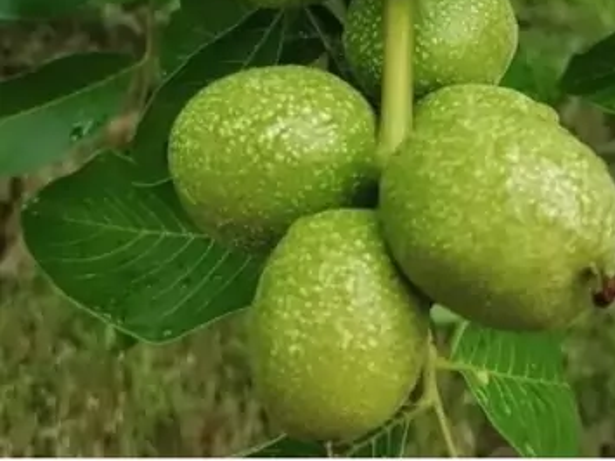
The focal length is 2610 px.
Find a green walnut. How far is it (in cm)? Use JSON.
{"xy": [501, 214], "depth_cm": 45.8}
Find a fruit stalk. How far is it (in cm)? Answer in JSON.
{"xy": [397, 66], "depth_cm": 49.6}
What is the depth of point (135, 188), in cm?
63.5
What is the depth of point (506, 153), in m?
0.47
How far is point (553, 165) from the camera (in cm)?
46.4
